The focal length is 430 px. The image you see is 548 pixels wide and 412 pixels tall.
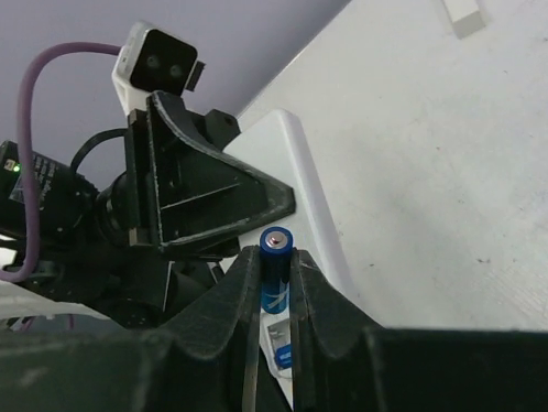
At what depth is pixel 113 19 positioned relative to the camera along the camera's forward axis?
56.6 cm

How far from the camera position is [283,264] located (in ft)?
0.446

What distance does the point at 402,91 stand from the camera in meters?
0.488

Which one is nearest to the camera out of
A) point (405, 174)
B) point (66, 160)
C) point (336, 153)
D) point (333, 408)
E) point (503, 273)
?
point (333, 408)

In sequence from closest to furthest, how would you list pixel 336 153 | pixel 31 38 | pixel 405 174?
pixel 405 174 < pixel 336 153 < pixel 31 38

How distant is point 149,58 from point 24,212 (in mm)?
128

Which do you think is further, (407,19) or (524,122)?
(407,19)

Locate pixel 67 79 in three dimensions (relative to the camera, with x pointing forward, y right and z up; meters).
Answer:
(0.586, -0.278, 0.170)

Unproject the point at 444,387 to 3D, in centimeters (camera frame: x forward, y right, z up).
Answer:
(3.1, 1.2, -1.3)

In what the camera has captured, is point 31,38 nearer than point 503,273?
No

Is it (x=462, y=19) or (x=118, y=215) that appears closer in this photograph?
(x=118, y=215)

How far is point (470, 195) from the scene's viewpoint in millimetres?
385

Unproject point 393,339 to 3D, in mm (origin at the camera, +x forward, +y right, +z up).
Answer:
(33, 9, -10)

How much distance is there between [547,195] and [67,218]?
370mm

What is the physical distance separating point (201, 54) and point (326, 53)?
0.184m

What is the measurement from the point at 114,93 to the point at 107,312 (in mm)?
348

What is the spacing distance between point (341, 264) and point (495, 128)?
0.285 meters

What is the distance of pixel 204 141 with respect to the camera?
25.0cm

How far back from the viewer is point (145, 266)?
411 mm

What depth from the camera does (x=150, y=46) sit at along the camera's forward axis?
28.2 centimetres

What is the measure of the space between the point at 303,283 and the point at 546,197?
322 millimetres

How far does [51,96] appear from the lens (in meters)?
0.590

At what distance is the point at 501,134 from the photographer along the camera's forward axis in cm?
39.4
